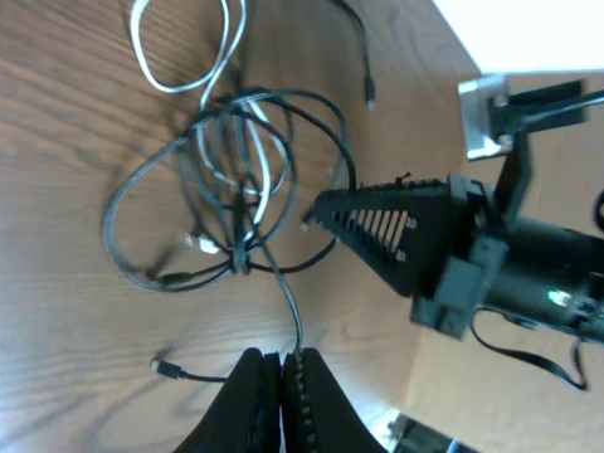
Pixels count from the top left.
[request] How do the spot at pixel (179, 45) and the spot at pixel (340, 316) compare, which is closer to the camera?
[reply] the spot at pixel (179, 45)
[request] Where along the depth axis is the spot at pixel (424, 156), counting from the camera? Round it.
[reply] 77 centimeters
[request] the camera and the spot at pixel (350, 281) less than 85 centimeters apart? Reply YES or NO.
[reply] YES
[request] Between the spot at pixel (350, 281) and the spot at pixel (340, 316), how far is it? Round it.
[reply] 6 centimeters
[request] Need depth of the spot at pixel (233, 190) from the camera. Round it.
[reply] 40 centimeters
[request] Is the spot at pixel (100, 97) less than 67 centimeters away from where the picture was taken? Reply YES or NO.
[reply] YES
